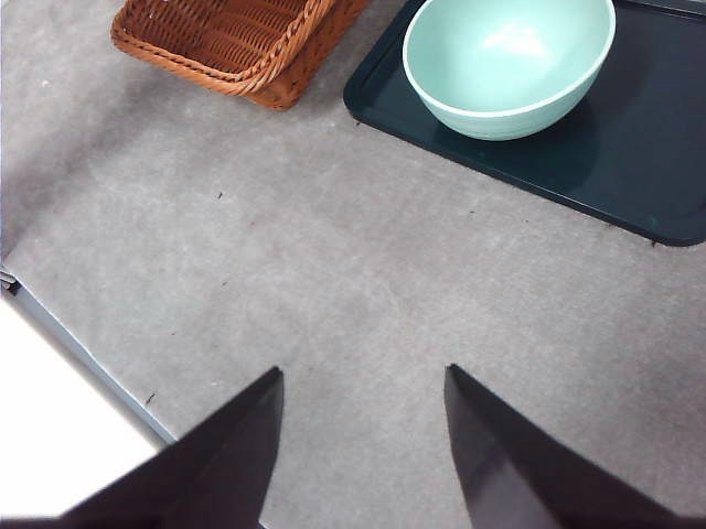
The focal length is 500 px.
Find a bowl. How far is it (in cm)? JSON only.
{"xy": [507, 66], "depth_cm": 34.7}
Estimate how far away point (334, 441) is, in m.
0.290
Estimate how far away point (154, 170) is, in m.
0.426
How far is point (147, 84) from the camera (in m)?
0.476
